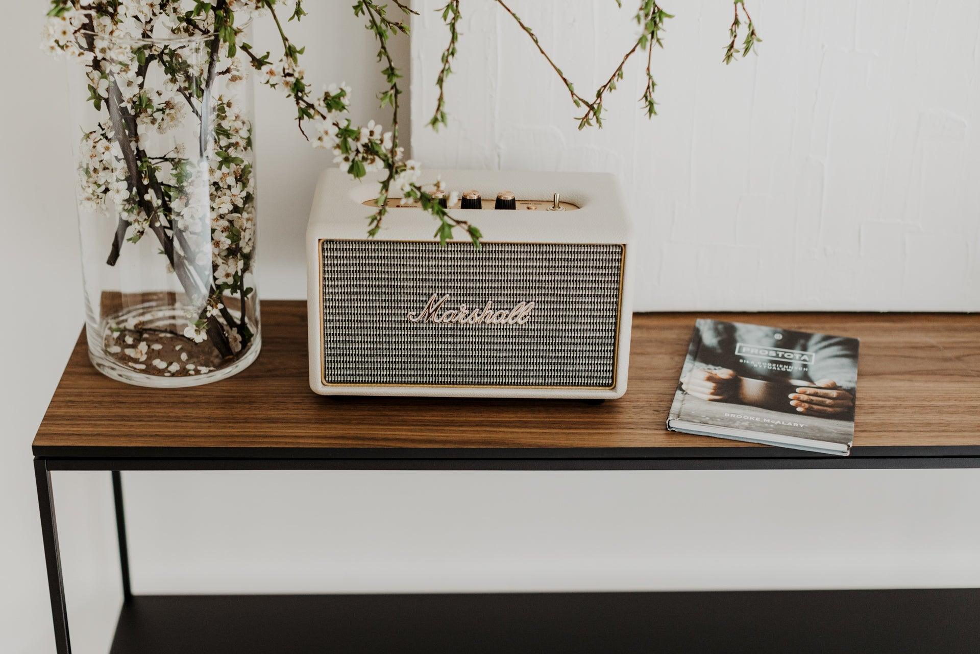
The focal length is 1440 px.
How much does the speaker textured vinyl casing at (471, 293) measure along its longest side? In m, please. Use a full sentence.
Lengthwise, the speaker textured vinyl casing at (471, 293) comes in at around 0.259 m.
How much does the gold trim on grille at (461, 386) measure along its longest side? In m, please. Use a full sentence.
Lengthwise, the gold trim on grille at (461, 386) comes in at around 0.238 m.
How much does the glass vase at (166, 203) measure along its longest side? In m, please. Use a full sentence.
Lengthwise, the glass vase at (166, 203) comes in at around 0.291 m.
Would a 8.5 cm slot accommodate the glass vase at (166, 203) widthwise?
Nope
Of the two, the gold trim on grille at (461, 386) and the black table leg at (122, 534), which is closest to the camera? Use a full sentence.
Looking at the gold trim on grille at (461, 386) and the black table leg at (122, 534), what sits nearer the lens is the gold trim on grille.
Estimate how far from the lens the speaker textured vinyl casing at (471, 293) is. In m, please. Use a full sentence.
The estimated depth of the speaker textured vinyl casing at (471, 293) from the camera is 1.156 m.
